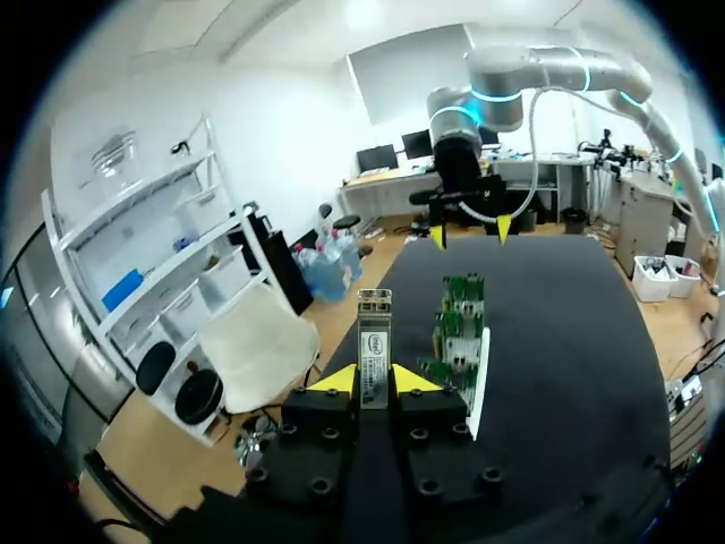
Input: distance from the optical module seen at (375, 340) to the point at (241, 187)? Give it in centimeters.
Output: 221.6
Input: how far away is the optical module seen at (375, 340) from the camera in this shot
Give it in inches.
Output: 4.2
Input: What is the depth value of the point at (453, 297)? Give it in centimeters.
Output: 35.4
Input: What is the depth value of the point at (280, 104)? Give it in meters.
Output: 1.938
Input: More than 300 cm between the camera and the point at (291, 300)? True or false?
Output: false
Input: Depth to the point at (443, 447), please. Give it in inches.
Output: 2.3
